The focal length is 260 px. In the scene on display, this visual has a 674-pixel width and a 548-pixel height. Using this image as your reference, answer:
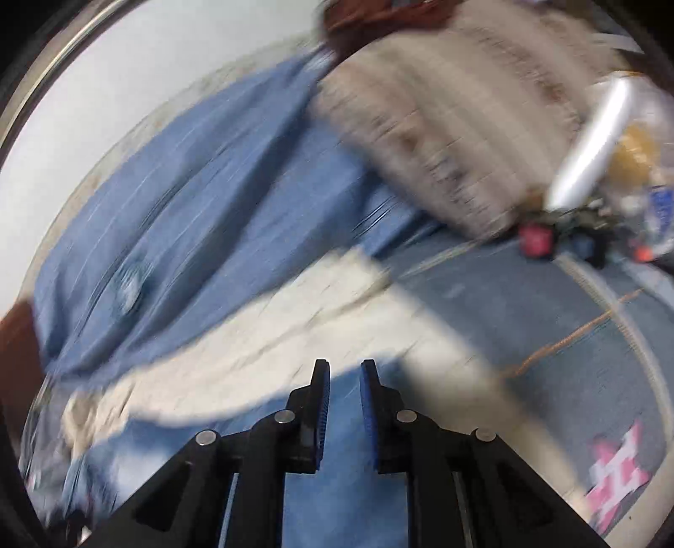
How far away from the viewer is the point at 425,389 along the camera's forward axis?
19.9 cm

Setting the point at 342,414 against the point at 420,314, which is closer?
the point at 342,414

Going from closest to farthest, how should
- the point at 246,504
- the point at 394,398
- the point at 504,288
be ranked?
the point at 246,504
the point at 394,398
the point at 504,288

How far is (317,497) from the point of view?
14.8 centimetres

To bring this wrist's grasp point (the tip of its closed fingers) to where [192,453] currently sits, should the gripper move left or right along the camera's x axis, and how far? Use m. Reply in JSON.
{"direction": "left", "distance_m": 0.045}

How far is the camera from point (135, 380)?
1.304 feet

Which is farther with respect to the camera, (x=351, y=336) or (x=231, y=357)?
(x=231, y=357)

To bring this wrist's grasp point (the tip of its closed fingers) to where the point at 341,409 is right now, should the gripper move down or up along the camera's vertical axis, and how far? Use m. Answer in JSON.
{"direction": "down", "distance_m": 0.052}

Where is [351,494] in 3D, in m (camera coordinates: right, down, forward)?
(0.007, 0.139, 0.145)

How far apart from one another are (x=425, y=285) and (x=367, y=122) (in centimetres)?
20.3

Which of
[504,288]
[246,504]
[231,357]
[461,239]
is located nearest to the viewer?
[246,504]

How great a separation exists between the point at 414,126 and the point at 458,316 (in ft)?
0.680

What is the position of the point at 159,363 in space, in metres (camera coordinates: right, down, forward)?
(-0.353, 0.128, 0.399)

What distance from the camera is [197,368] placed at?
344 mm

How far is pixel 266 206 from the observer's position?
1.320 ft

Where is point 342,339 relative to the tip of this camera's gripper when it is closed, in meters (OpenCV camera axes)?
(-0.001, 0.008, 0.145)

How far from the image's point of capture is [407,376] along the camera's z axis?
215mm

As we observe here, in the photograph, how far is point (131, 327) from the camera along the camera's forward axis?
393 mm

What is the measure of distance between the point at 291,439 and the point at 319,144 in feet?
1.470

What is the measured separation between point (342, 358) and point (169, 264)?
36.6 cm

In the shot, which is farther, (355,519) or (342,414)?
(342,414)

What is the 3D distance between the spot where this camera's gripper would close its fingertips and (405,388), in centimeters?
10.2

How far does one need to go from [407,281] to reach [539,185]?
226mm

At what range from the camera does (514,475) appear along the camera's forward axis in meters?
0.047

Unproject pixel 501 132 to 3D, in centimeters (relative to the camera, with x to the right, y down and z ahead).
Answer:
(19.1, -19.8, 21.9)

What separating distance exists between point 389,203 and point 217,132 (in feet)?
1.126

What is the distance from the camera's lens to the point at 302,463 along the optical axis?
0.212 feet
